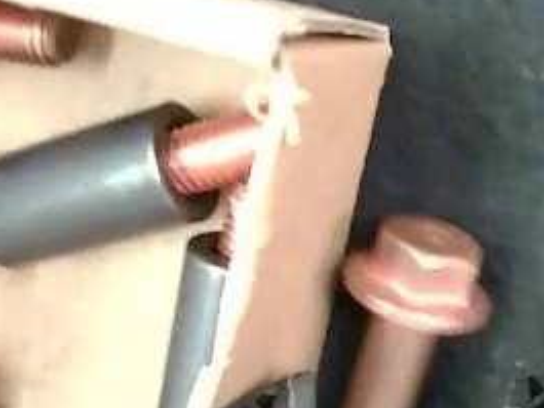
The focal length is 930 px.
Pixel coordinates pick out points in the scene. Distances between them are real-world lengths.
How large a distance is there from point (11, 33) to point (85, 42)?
0.014 m

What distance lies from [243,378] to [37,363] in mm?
72

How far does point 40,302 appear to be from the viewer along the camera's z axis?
0.590 feet

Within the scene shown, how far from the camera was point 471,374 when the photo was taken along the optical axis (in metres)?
0.142

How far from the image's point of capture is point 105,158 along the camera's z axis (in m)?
0.146

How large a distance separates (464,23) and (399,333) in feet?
0.148

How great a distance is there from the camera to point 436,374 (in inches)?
5.69

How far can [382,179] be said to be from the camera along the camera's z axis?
0.140 metres

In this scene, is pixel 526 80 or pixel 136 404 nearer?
pixel 526 80

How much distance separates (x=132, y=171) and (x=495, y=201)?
55 mm

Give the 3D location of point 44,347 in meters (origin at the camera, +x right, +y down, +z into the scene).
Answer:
(-0.043, 0.027, 0.182)

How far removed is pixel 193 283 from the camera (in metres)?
0.141

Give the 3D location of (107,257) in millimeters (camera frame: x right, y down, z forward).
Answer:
(-29, 10, 171)

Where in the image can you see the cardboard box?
(335, 169)

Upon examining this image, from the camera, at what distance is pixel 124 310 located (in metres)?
0.173

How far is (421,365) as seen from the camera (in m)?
0.136
